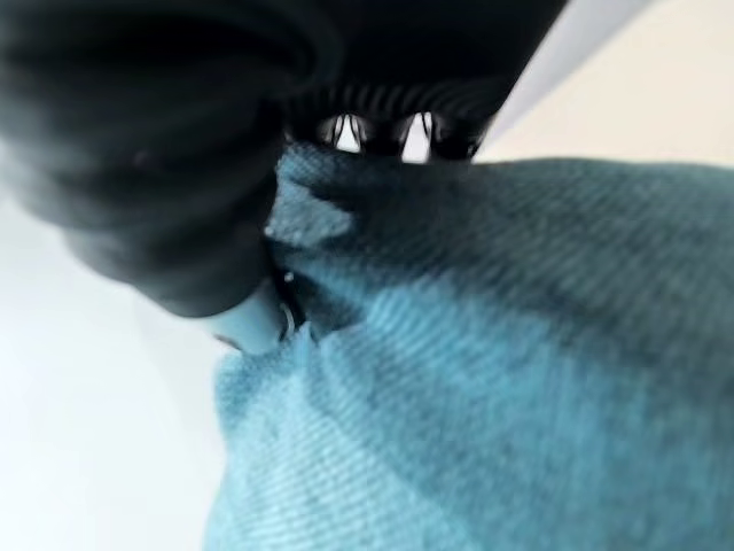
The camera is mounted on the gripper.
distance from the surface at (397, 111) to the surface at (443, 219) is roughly 0.024 m
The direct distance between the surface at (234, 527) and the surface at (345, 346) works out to 0.057 m.
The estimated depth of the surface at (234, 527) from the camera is 0.094 m.
